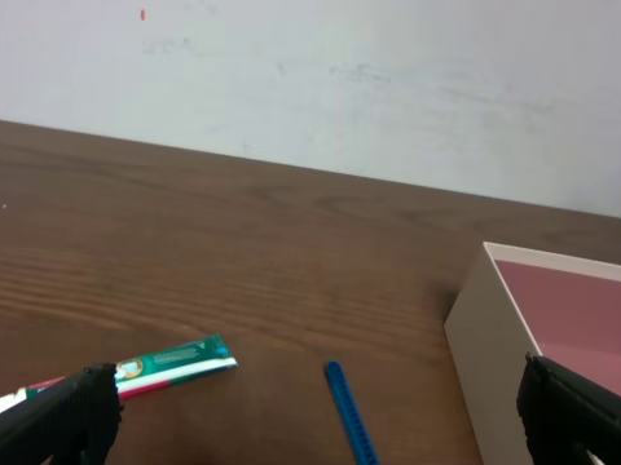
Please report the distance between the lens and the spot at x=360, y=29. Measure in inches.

approx. 20.2 inches

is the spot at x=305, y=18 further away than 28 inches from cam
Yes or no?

no

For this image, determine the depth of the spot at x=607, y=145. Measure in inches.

approx. 23.5 inches

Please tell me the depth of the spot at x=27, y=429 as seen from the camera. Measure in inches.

approx. 2.7 inches

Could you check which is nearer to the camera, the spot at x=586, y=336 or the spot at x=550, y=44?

the spot at x=586, y=336

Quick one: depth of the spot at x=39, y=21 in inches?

approx. 19.8 inches

